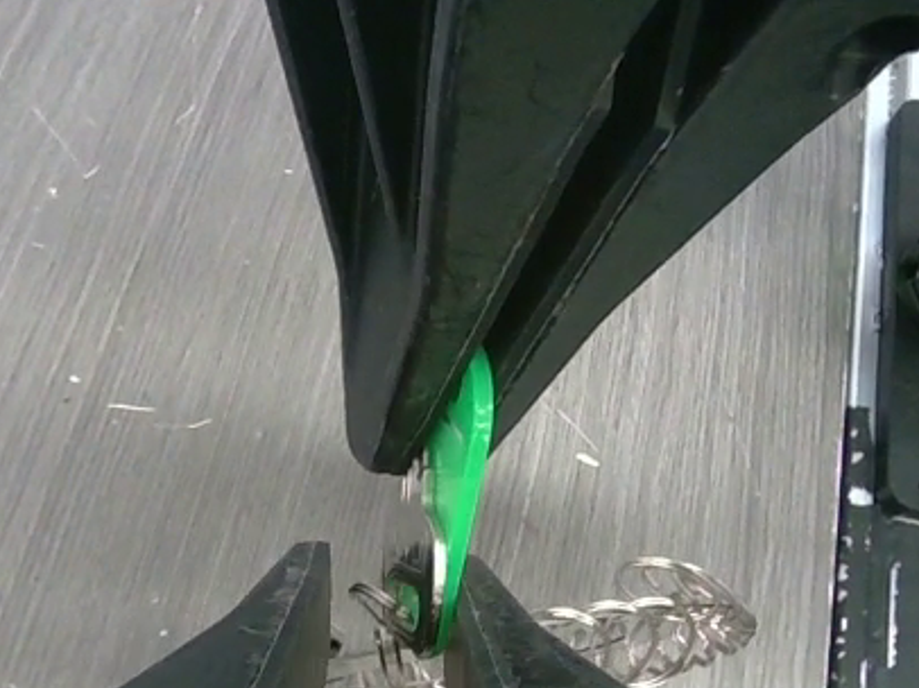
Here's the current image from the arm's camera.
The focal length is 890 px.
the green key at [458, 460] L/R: right
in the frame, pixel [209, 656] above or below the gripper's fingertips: below
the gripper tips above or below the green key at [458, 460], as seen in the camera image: below
